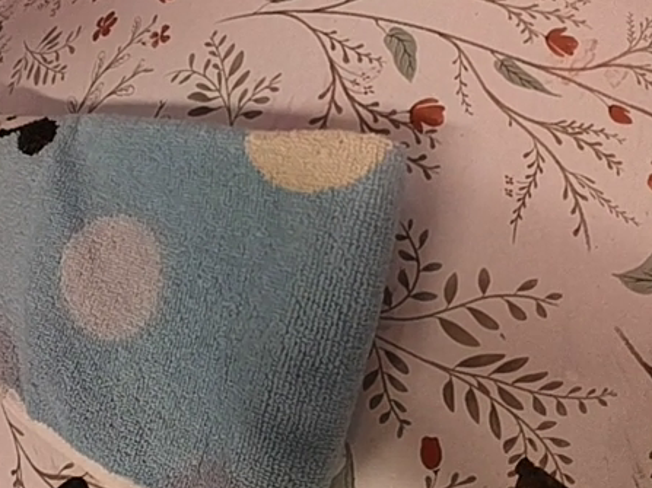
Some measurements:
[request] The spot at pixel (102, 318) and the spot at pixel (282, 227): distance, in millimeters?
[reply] approx 73 mm
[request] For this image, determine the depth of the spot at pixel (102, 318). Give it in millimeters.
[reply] Approximately 156 mm.
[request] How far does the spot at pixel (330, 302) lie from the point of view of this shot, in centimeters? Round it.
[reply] Approximately 13 cm.
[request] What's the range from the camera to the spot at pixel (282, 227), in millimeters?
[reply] About 135 mm from the camera.
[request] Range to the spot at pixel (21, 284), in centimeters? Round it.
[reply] The camera is 17 cm from the spot at pixel (21, 284).
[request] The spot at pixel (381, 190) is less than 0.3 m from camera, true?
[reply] yes
